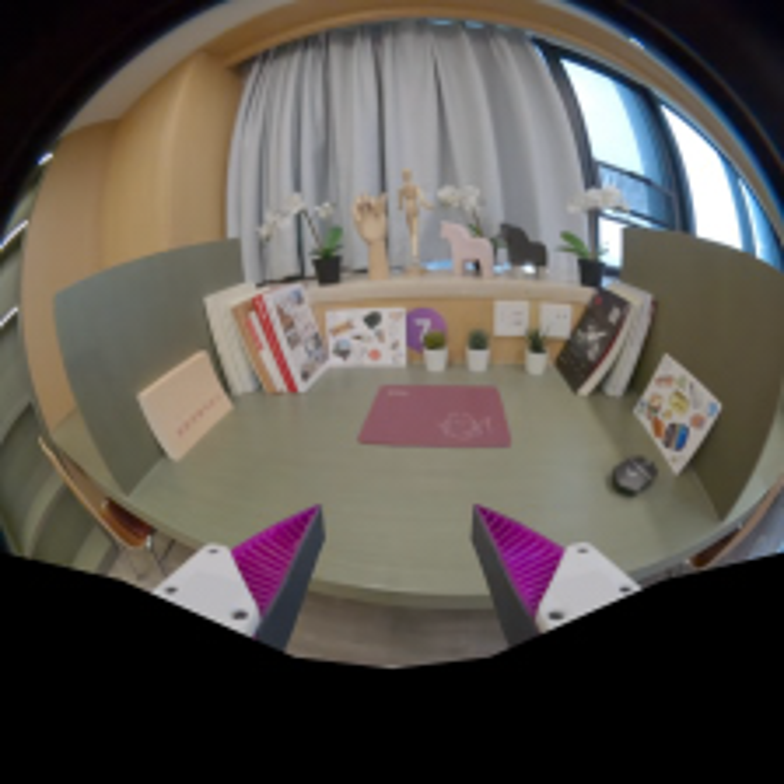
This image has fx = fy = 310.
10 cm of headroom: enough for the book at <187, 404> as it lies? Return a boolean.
False
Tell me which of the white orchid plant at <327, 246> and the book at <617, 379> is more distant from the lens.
white orchid plant
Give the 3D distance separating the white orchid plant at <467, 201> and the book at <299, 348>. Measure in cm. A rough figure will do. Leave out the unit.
61
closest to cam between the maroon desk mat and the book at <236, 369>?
maroon desk mat
